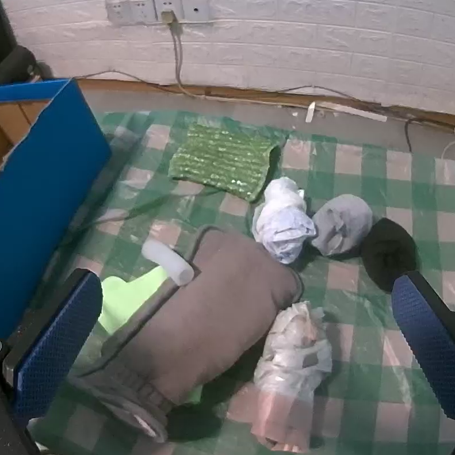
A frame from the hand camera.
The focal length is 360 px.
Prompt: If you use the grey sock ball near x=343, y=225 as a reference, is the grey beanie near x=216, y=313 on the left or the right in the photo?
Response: left

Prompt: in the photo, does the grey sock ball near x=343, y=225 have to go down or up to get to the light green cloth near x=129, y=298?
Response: down

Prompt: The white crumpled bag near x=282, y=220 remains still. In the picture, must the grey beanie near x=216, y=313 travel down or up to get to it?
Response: up

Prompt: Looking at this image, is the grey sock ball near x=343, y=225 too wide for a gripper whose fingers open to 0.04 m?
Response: yep

